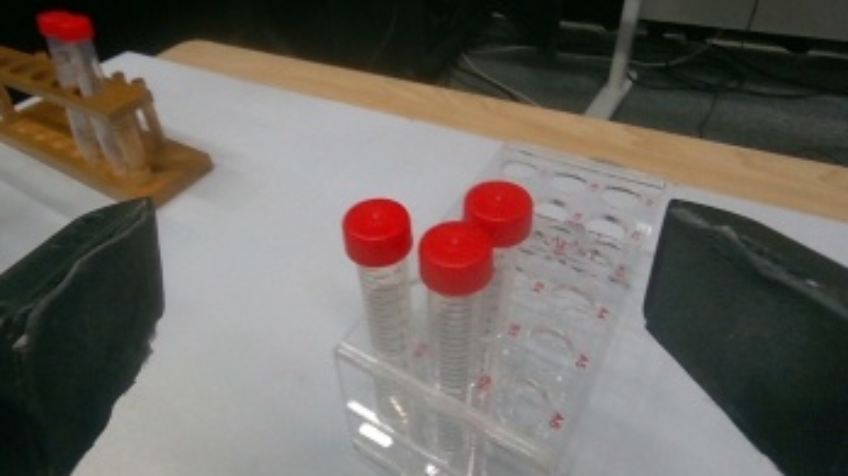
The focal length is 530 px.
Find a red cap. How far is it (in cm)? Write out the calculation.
Pixel: (377, 222)
Opposite edges: (343, 233), (409, 233)
Size in the image = 409 - 343 = 66 px
Actual size ~ 1.9 cm
Depth = focal length * actual size / size in the image = 530 * 1.9 / 66 = 15.3 cm
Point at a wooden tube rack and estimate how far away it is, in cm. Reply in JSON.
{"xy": [166, 163], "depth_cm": 40.7}
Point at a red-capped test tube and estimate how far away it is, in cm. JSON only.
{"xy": [499, 200], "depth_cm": 15.9}
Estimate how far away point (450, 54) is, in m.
1.871
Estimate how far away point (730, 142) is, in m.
1.387
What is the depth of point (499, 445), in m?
0.160
